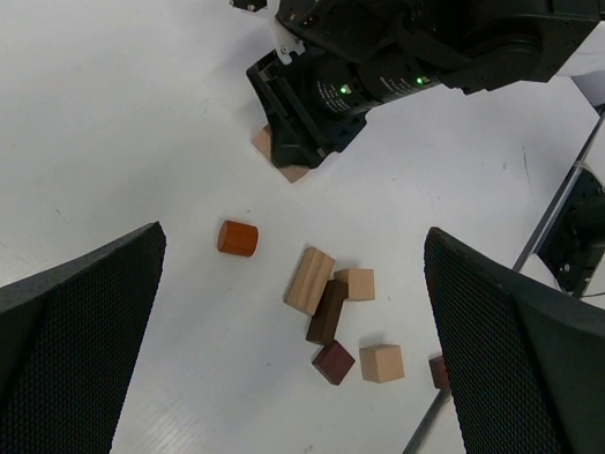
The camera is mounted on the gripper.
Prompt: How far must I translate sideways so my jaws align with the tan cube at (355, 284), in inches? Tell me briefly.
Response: Just about 1.9 in right.

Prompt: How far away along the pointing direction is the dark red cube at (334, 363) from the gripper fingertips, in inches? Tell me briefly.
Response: I'd say 2.2 in.

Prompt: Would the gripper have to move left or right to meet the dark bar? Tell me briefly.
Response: My answer: right.

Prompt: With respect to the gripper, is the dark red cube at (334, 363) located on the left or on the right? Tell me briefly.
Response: Right for the dark red cube at (334, 363).

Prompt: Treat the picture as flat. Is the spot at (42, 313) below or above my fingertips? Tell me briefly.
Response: The spot at (42, 313) appears below the fingertips in the picture.

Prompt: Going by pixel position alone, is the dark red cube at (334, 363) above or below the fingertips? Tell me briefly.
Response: In the frame, the dark red cube at (334, 363) is below the fingertips.

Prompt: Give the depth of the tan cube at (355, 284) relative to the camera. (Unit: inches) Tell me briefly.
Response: Approximately 17.3 in.

